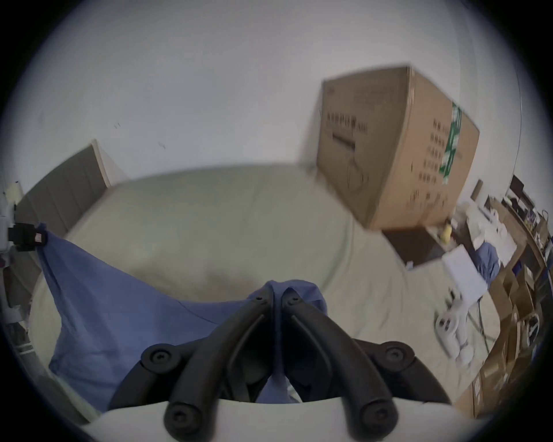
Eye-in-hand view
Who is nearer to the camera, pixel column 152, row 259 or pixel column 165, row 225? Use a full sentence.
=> In the comparison between pixel column 152, row 259 and pixel column 165, row 225, the closer to the camera is pixel column 152, row 259.
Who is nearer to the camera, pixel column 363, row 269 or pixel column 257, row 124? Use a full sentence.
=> In the comparison between pixel column 363, row 269 and pixel column 257, row 124, the closer to the camera is pixel column 363, row 269.
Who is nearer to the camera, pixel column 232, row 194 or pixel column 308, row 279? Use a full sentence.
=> In the comparison between pixel column 232, row 194 and pixel column 308, row 279, the closer to the camera is pixel column 308, row 279.
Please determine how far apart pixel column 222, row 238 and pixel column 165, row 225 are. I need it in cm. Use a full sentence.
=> Between pixel column 222, row 238 and pixel column 165, row 225, the distance is 22.2 centimetres.
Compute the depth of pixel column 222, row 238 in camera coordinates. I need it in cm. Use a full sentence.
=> The z-distance from the camera to pixel column 222, row 238 is 42.9 centimetres.
